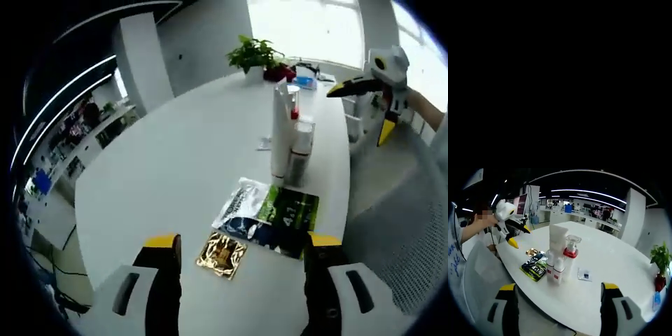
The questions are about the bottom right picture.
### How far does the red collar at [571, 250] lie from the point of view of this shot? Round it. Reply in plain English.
In this image, the depth of the red collar at [571, 250] is roughly 19 cm.

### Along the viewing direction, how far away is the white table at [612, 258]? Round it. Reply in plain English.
The photo places the white table at [612, 258] at a depth of 40 cm.

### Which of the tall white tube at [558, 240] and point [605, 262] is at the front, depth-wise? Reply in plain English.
Comparing the tall white tube at [558, 240] with point [605, 262], the nearer to the camera is the tall white tube at [558, 240].

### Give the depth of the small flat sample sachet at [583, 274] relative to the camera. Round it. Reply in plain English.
The small flat sample sachet at [583, 274] has a depth from the camera of 29 cm.

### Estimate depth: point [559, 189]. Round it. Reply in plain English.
The distance from the camera to point [559, 189] is 376 cm.

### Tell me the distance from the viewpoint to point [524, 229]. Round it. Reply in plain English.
The depth of point [524, 229] is 29 cm.

